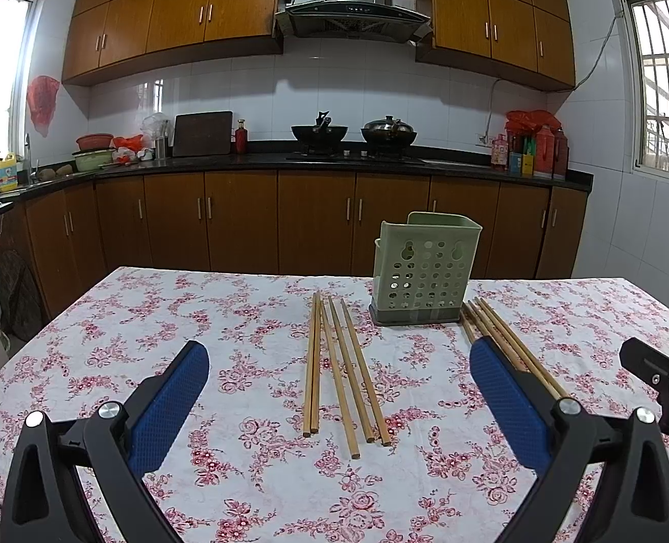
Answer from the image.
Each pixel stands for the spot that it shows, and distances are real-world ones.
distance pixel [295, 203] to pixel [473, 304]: 3.8 feet.
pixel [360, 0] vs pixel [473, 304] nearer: Pixel [473, 304].
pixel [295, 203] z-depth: 4.9 feet.
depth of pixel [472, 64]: 5.0 feet.
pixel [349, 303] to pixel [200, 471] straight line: 1.0 feet.
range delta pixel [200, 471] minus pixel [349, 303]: -0.9 feet.
